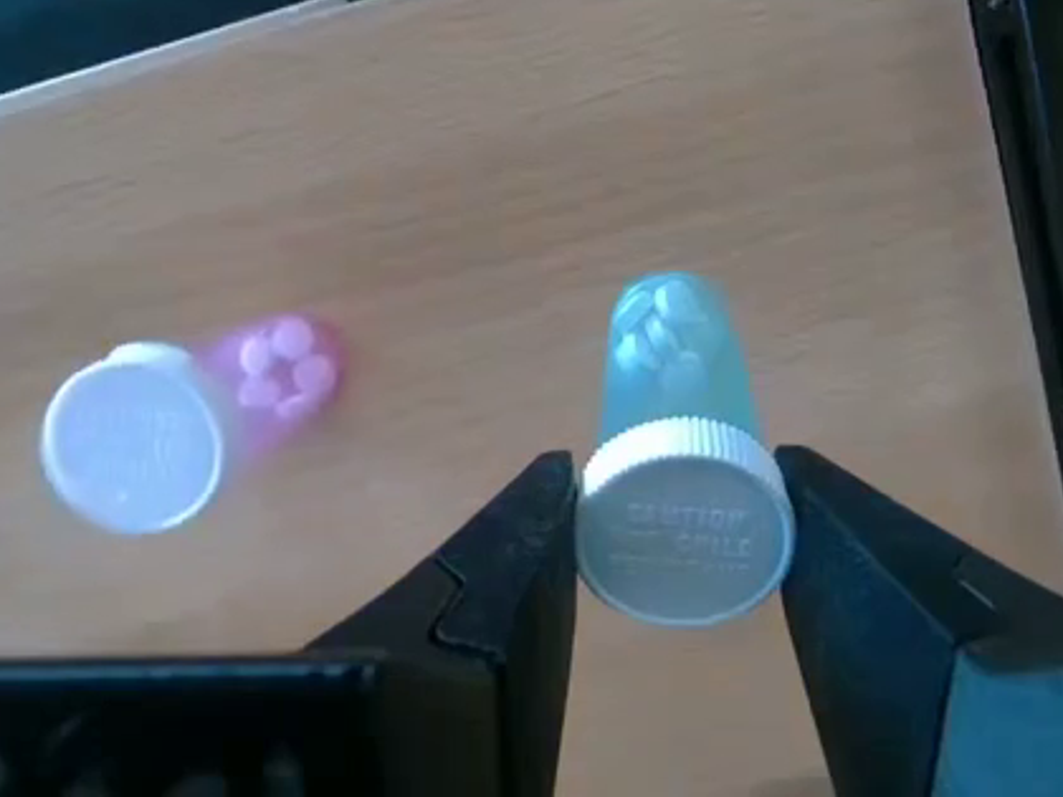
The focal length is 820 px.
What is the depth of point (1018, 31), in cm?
13.9
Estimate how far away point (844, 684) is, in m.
0.080
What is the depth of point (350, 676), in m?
0.035
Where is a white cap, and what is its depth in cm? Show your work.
Pixel: (682, 494)
Opposite edges: (685, 418), (685, 626)
Size in pixels = 626 - 418 = 208 px
Physical size ≈ 2.5 cm
Depth = focal length × physical size / size in pixels = 820 × 2.5 / 208 = 9.9 cm
